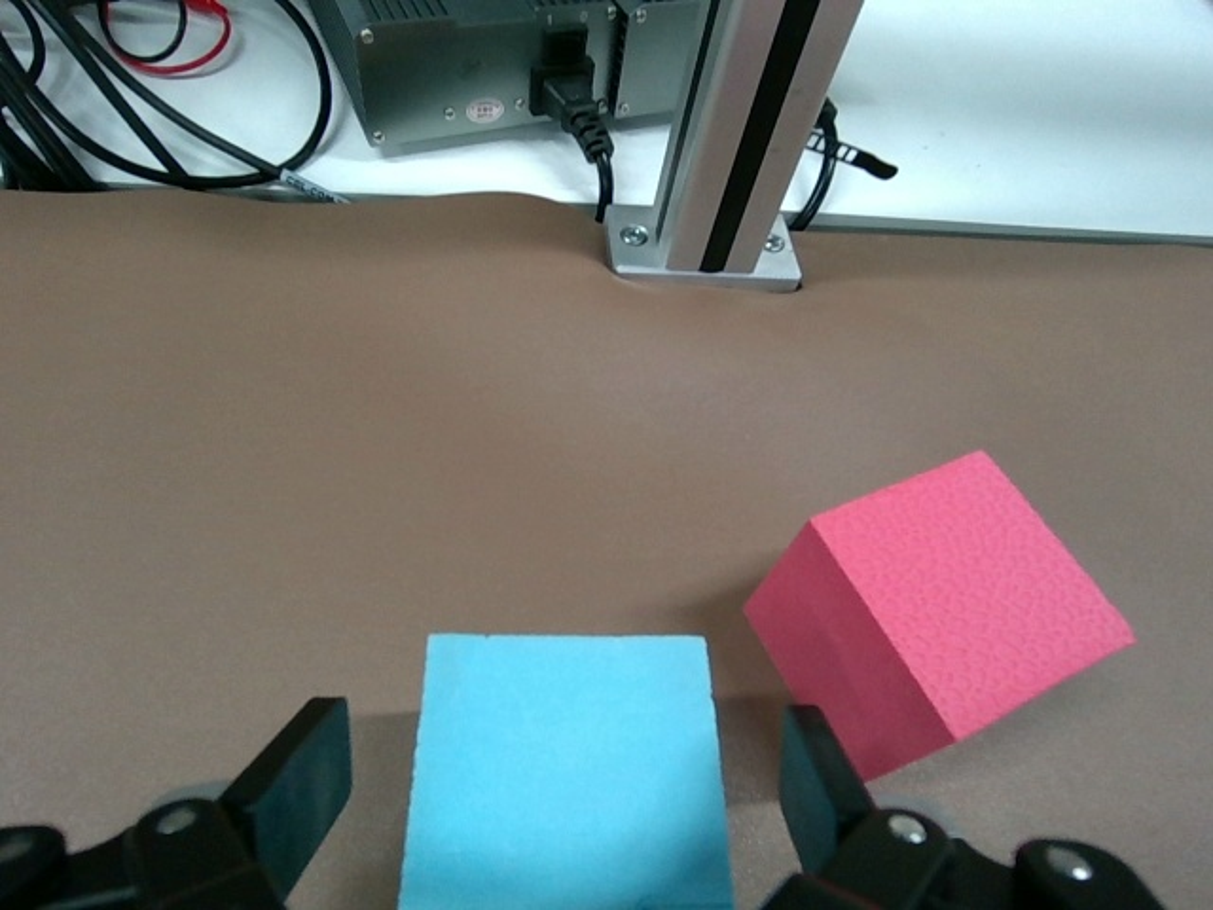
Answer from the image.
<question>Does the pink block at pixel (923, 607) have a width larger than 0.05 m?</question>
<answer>Yep</answer>
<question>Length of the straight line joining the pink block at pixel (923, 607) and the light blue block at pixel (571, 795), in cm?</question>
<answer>9.3 cm</answer>
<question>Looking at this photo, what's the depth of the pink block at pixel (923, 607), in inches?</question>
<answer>6.9 in</answer>
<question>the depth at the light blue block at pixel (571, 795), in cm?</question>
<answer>14.1 cm</answer>
